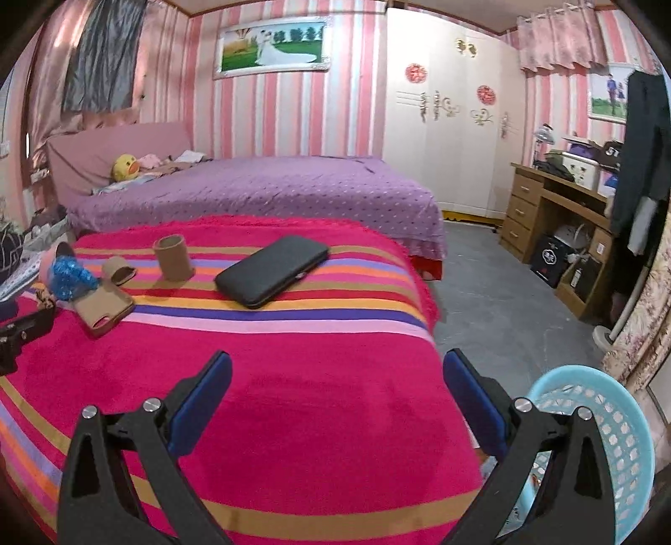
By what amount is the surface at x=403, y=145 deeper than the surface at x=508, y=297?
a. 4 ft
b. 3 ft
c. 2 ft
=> b. 3 ft
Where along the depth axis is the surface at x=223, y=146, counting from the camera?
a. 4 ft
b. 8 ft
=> b. 8 ft
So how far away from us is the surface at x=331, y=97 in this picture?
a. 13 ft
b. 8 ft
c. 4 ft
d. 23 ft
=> b. 8 ft
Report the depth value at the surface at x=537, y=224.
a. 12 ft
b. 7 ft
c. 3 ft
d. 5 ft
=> d. 5 ft
